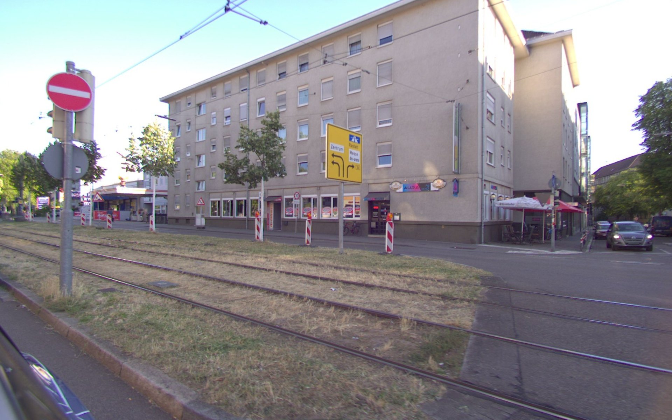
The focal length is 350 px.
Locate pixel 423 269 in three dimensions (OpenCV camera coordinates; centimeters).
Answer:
(242, 153, 910)

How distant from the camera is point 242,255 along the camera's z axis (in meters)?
12.5

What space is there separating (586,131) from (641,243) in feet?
137

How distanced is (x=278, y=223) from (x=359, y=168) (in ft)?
66.0

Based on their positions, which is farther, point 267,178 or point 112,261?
point 267,178

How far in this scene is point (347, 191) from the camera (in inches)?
999

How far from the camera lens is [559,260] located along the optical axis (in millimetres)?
13449

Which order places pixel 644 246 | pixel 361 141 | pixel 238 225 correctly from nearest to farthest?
pixel 361 141
pixel 644 246
pixel 238 225

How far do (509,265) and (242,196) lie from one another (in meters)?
25.8

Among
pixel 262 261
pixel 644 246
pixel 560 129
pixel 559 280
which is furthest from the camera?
pixel 560 129

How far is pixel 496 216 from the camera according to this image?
931 inches

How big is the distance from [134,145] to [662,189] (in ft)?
185

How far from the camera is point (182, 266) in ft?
32.7

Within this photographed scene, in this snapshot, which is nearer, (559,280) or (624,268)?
(559,280)

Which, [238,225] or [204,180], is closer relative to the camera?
[238,225]

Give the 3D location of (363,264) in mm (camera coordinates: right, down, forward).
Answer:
(914, 1537, 9865)

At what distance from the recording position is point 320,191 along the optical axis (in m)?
26.9

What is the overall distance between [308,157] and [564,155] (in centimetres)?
2174

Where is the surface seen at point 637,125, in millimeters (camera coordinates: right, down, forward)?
(39375, -10332, 44788)

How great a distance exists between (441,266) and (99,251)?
1335 centimetres

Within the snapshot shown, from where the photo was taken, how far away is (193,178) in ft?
124

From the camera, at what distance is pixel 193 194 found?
37821 mm

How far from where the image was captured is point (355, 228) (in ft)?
80.4
